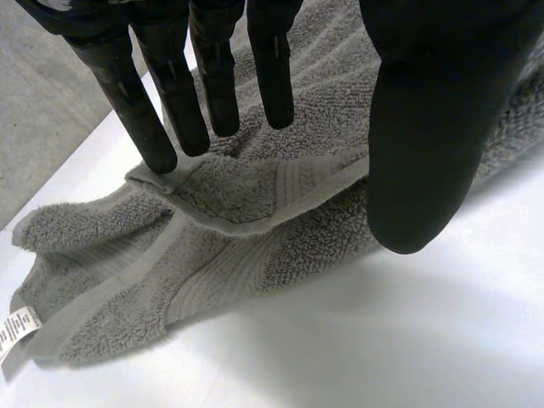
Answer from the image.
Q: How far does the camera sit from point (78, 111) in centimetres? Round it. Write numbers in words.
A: Fifty-nine centimetres
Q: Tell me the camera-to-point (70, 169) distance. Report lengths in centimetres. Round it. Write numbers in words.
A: Fifty-three centimetres
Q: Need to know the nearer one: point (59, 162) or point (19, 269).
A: Point (19, 269)
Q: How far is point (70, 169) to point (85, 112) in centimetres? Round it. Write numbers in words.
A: Thirteen centimetres
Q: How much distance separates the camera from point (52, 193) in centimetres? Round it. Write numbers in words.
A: Fifty centimetres
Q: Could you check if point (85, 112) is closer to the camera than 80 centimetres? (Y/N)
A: Y
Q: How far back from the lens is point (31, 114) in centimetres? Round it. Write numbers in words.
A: Fifty-four centimetres
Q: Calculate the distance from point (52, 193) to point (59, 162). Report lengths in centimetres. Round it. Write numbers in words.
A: Ten centimetres
